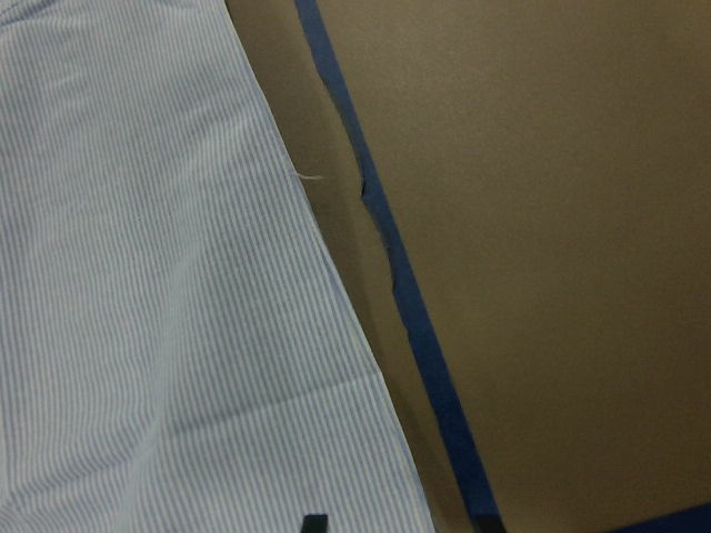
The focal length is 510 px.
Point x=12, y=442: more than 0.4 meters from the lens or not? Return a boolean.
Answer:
False
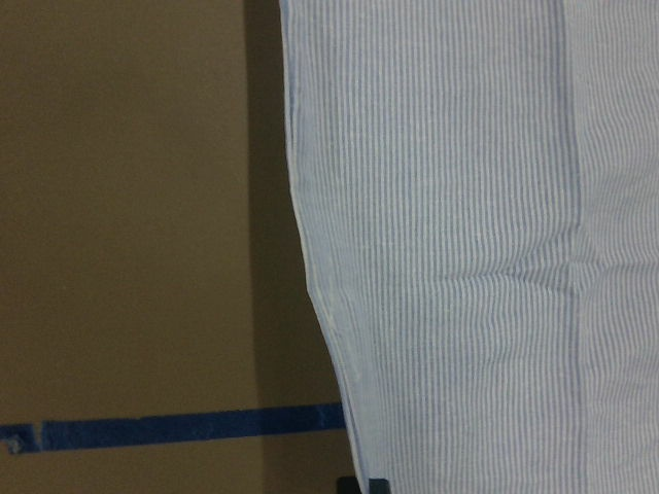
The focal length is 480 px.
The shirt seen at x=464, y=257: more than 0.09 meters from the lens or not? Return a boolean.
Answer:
True
